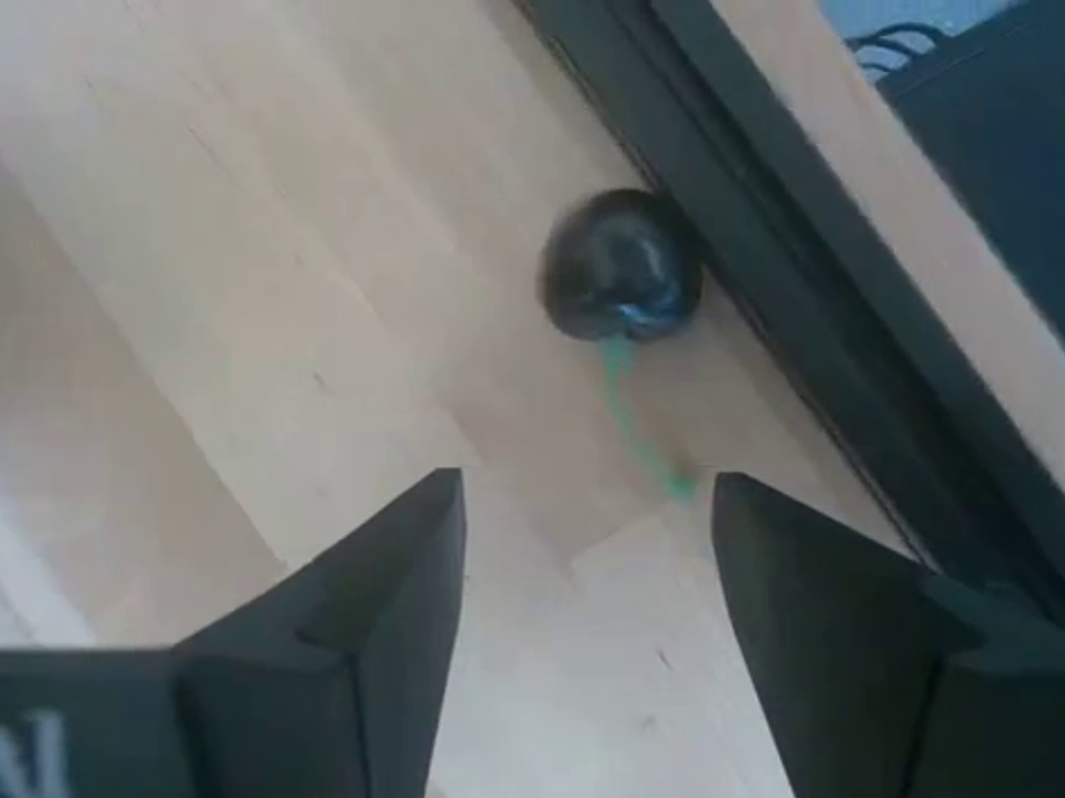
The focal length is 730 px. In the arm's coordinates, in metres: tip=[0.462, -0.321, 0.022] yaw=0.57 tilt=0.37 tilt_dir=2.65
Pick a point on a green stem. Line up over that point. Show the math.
Green stem: at (627, 419)
Spot straight below the gripper: (593, 507)
Gap right in the picture ~ 0.006 m
Gap up in the picture ~ 0.015 m
Picture right, in the arm's axes = (cos(yaw), sin(yaw)) = (cos(0.57), sin(0.57)) = (0.842, 0.540)
Picture up, in the arm's axes = (-sin(yaw), cos(yaw)) = (-0.540, 0.842)
Move = gap right * picture right + gap up * picture up = 0.006 * (0.842, 0.540) + 0.015 * (-0.540, 0.842) = (-0.003, 0.016) m
Goal = tip + move = (0.462, -0.321) + (-0.003, 0.016) = (0.459, -0.305) m
Length of the move = sqrt((-0.003)**2 + 0.016**2) = 0.016 m
Lined up before the move (within 0.02 m)? 0.016 < 0.02, so yes
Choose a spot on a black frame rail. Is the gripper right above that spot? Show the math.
Black frame rail: at (812, 293)
Spot straight below the gripper: (593, 507)
Gap right in the picture ~ 0.032 m
Gap up in the picture ~ 0.034 m
Picture right, in the arm's axes = (cos(yaw), sin(yaw)) = (cos(0.57), sin(0.57)) = (0.842, 0.540)
Picture up, in the arm's axes = (-sin(yaw), cos(yaw)) = (-0.540, 0.842)
Move = gap right * picture right + gap up * picture up = 0.032 * (0.842, 0.540) + 0.034 * (-0.540, 0.842) = (0.009, 0.046) m
Goal = tip + move = (0.462, -0.321) + (0.009, 0.046) = (0.471, -0.275) m
Length of the move = sqrt(0.009**2 + 0.046**2) = 0.047 m
Lined up (within 0.02 m)? 0.047 >= 0.02, so no
